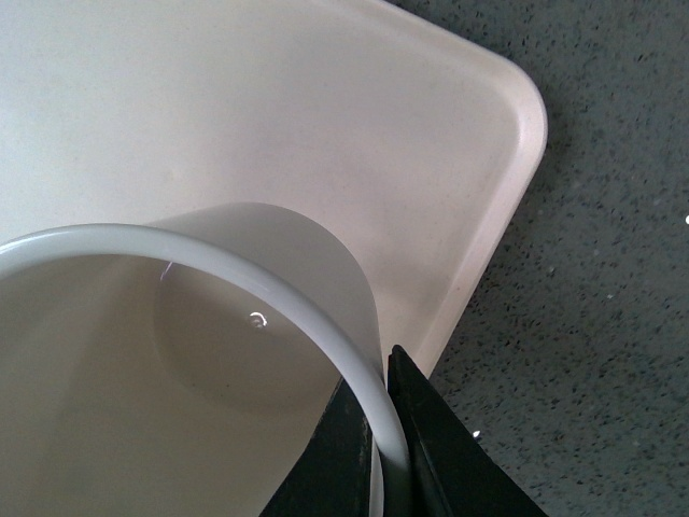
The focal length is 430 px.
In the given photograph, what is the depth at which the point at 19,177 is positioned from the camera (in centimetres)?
20.2

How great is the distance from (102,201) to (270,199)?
0.08 m

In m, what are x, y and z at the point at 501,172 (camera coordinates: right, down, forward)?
(0.071, -0.041, 0.195)

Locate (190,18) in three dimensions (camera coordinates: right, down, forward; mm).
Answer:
(-71, -112, 195)

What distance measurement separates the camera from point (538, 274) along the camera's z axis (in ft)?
0.66

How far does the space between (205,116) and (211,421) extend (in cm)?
13.3

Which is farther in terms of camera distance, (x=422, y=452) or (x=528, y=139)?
(x=528, y=139)

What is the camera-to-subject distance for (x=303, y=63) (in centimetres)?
19.5

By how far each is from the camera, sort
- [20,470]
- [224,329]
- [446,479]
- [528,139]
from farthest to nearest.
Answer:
[528,139]
[224,329]
[20,470]
[446,479]

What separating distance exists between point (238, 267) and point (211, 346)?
0.355 ft

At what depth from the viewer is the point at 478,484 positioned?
0.06 m

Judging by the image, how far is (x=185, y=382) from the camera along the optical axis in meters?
0.16

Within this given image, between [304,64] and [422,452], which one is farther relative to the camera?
[304,64]

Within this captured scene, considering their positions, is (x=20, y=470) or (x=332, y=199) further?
(x=332, y=199)

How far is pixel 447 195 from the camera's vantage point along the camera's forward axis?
197 mm

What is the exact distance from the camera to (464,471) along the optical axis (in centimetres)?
6.3

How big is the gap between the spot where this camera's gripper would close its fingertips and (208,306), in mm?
84

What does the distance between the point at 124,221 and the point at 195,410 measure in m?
0.10

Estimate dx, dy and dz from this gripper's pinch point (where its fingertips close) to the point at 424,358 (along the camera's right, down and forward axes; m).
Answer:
(0.029, 0.021, 0.099)

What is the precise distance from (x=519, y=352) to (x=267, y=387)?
119 mm

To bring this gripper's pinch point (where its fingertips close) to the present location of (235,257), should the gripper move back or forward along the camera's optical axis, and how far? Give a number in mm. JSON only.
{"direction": "back", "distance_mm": 37}

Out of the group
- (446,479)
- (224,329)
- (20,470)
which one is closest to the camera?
(446,479)

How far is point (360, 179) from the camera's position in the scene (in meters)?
0.20

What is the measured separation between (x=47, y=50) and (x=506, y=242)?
232 mm

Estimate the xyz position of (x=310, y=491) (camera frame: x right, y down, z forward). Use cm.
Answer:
(-0.5, 3.2, 5.9)

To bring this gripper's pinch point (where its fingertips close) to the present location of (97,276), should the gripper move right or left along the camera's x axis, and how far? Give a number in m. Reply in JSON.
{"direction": "left", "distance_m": 0.074}

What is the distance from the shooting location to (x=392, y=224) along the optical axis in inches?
7.83
